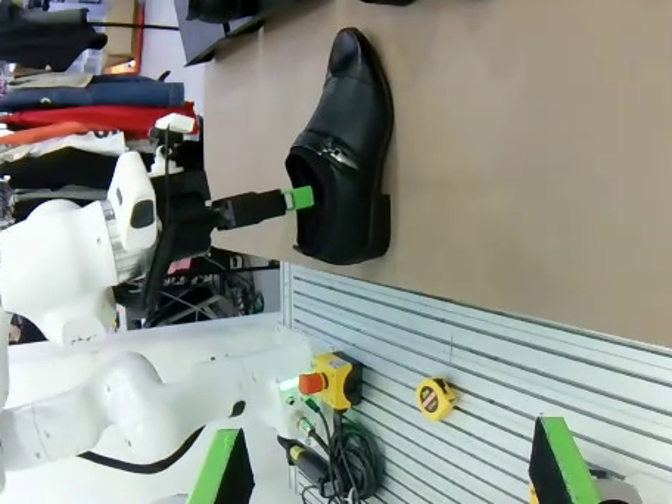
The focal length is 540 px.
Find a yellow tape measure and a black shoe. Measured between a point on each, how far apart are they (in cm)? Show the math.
Yellow tape measure: at (435, 395), depth: about 75.1 cm
Black shoe: at (338, 156), depth: about 55.0 cm
Gap across the image: about 31.9 cm
Depth gap = 75.1 - 55.0 = 20.1 cm
Total distance = sqrt(gap across the image^2 + depth gap^2) = sqrt(31.9^2 + 20.1^2) = 37.7 cm
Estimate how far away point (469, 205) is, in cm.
50.2
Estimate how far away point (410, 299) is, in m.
0.80
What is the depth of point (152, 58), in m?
5.23
